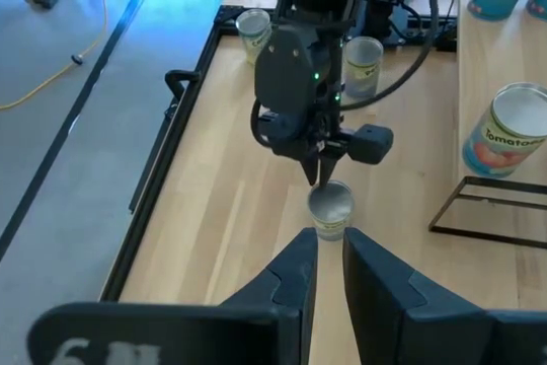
How big is the gap between the gripper tips and the can seen at (523, 117), in cm? A rough figure will do. Leave out the unit.
Answer:
33
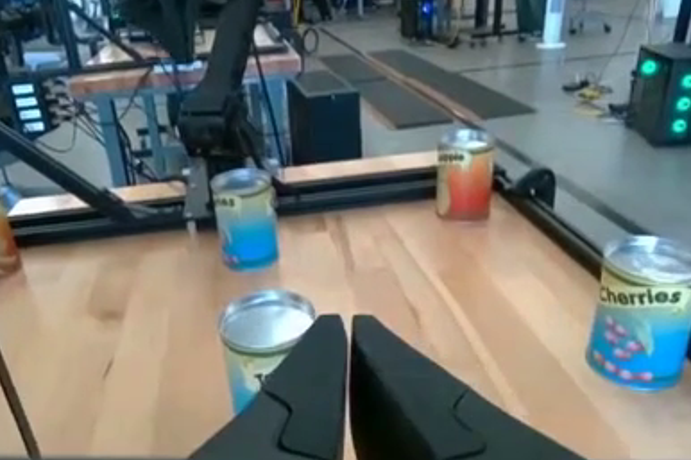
How big is the gap between the gripper tips and the blue-labelled can seen at (654, 271), in cm? A rough figure will do. Leave out the unit.
Answer:
39
